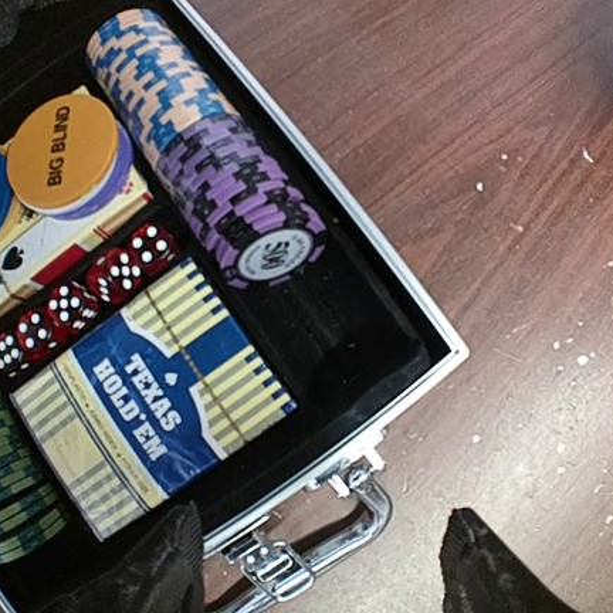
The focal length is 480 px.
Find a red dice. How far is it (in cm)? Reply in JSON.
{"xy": [155, 247], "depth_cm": 17.1}
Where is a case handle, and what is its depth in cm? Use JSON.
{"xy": [281, 573], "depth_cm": 15.4}
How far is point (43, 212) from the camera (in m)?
0.16
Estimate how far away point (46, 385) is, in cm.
15.5
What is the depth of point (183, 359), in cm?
15.8
